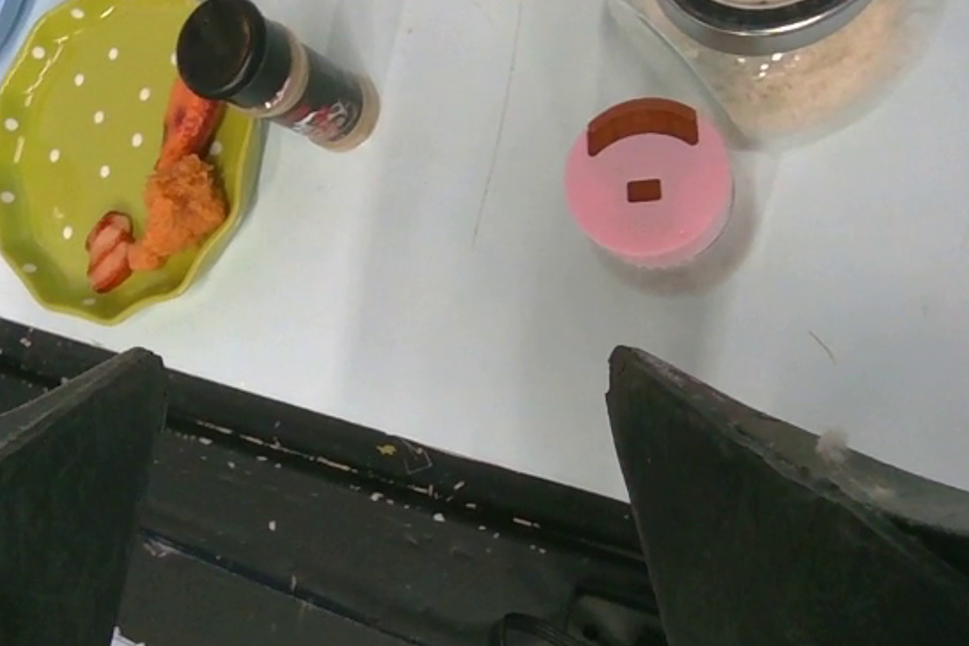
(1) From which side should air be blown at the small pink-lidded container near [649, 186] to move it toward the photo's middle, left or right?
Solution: Right
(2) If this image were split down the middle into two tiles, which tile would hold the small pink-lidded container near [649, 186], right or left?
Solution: Right
